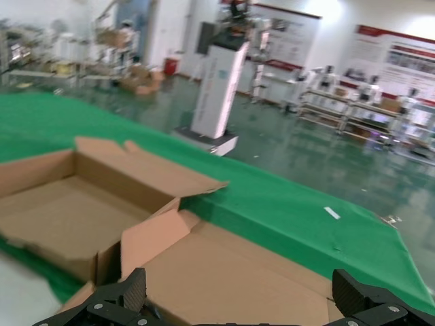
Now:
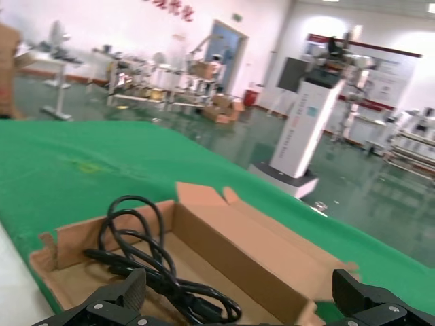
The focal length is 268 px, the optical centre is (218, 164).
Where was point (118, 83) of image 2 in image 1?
[13, 58]
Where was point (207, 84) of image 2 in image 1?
[121, 54]
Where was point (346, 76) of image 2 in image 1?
[249, 38]
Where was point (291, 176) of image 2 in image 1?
[212, 137]
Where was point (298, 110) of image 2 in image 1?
[210, 74]
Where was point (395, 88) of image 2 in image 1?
[302, 49]
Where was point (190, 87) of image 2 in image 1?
[103, 59]
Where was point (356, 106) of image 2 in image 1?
[262, 66]
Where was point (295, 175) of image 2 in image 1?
[215, 136]
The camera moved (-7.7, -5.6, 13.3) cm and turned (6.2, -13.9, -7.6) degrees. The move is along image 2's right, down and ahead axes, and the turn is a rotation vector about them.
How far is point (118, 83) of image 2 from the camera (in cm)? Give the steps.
Same point in image 1: (13, 58)
Lens distortion: small
Corrected for the turn = (13, 58) rotated by (-6.2, 13.9, 7.6) degrees = (117, 84)
Parallax in x = 117 - 118 = -1 px, too small to triangulate
Estimated depth ≈ 446.4 cm
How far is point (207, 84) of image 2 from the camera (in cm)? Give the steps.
Same point in image 1: (121, 54)
Lens distortion: small
Corrected for the turn = (121, 54) rotated by (-6.2, 13.9, 7.6) degrees = (204, 84)
Parallax in x = 204 - 207 = -3 px, too small to triangulate
Estimated depth ≈ 541.9 cm
